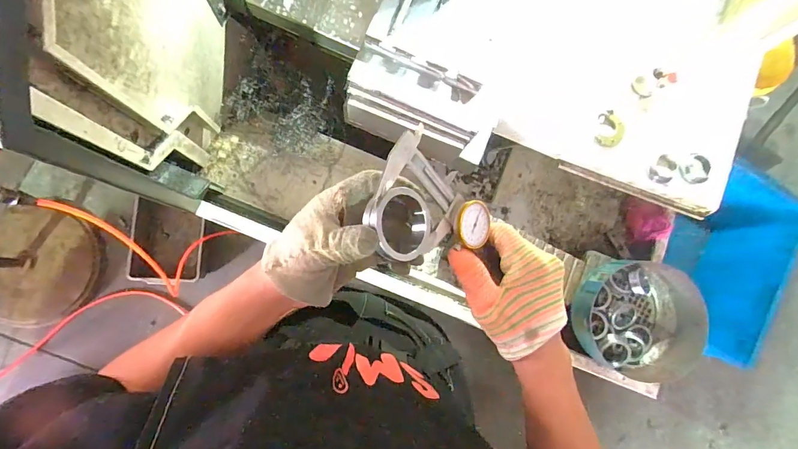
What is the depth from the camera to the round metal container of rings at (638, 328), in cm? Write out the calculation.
Edges: (569, 321), (708, 321)
Real size across the view ≈ 24.3 cm
Size in pixels = 708 - 569 = 139 px
Focal length ≈ 390 px
Distance from the camera = focal length × real size / size in pixels = 390 × 24.3 / 139 = 68.2 cm
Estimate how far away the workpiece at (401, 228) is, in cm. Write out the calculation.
Edges: (397, 186), (397, 261)
Real size across the view ≈ 5.3 cm
Size in pixels = 261 - 186 = 75 px
Distance from the camera = focal length × real size / size in pixels = 390 × 5.3 / 75 = 27.6 cm
